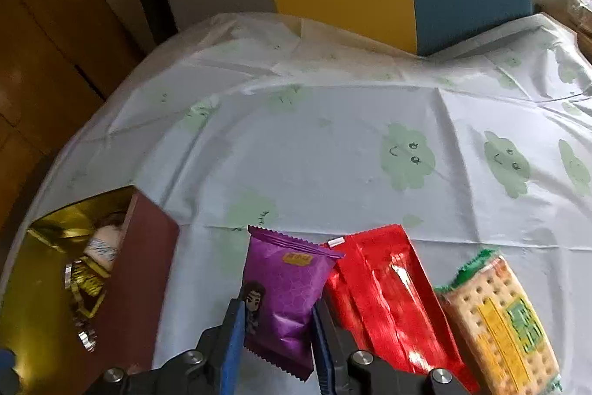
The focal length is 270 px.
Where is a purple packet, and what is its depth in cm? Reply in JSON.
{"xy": [286, 272], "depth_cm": 11.3}
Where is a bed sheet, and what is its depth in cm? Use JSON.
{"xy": [313, 131], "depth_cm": 21.4}
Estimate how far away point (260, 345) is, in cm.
11.2
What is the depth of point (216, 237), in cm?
19.2
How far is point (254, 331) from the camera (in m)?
0.112
